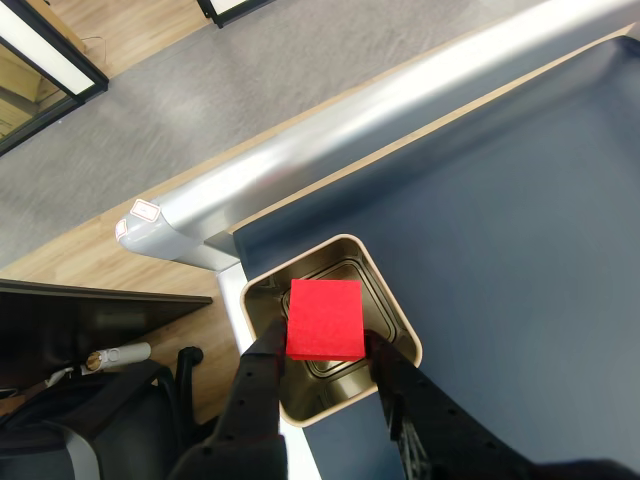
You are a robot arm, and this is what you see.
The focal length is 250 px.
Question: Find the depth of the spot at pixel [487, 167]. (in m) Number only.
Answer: 0.178

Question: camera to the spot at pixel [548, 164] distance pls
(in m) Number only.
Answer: 0.173

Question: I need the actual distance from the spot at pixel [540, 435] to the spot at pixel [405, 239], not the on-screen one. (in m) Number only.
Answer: 0.146

